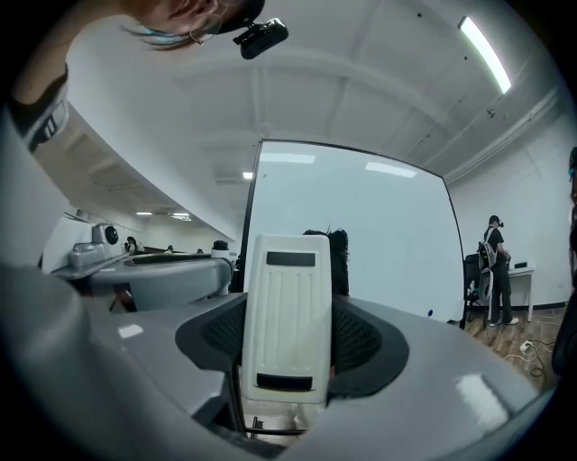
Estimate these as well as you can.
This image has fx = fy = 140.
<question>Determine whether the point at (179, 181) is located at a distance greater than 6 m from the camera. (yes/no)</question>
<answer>No</answer>
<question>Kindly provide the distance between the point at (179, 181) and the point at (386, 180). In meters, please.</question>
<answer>3.710</answer>
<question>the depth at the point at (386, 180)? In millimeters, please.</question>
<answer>575</answer>
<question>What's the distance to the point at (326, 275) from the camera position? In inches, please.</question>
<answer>3.2</answer>
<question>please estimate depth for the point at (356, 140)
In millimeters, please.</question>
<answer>2096</answer>
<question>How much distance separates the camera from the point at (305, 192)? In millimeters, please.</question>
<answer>529</answer>
